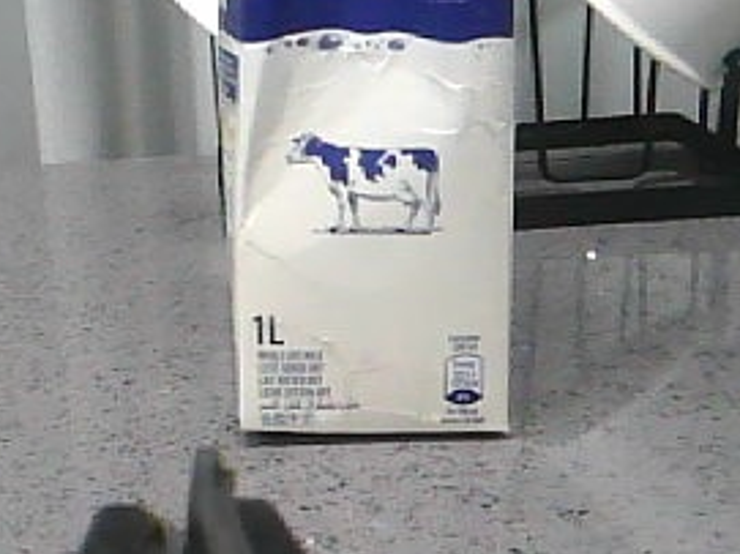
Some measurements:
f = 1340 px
Query: How far away does pixel (39, 440) sit from the point where this was shot in cm? Round it. Leave out the unit.
Result: 38
Query: Depth of the milk at (372, 72) from the viewer in cm? Round it. Leave out the unit.
Result: 34
